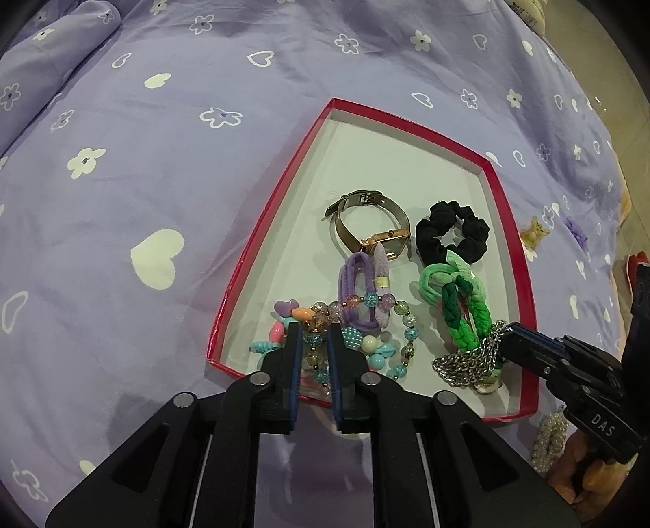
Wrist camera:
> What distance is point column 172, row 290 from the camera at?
128 mm
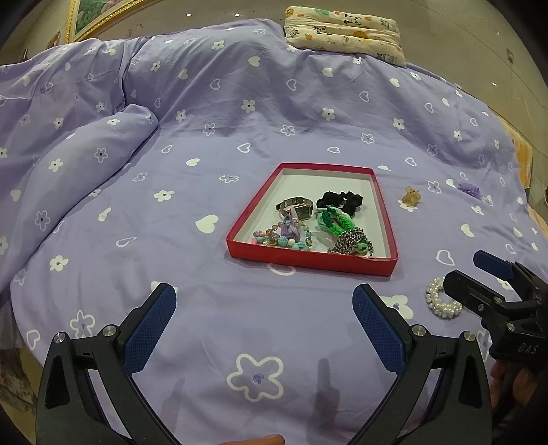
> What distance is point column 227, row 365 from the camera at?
136 mm
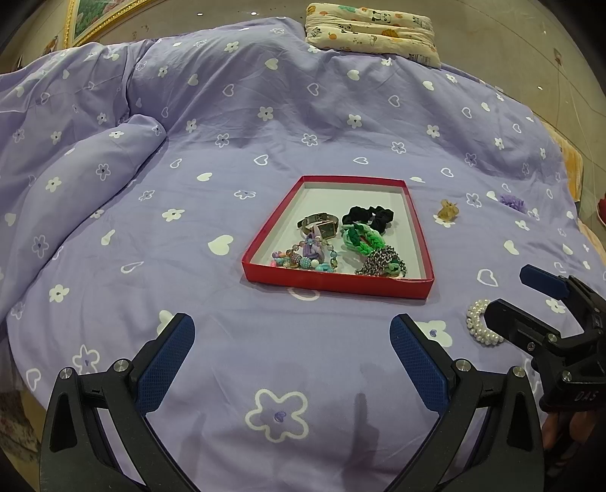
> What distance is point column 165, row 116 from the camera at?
595 mm
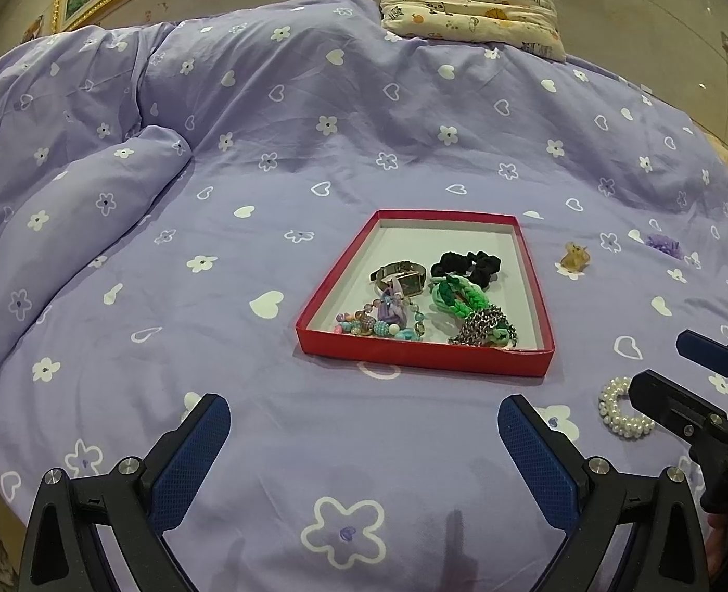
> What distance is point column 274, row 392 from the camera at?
228 mm
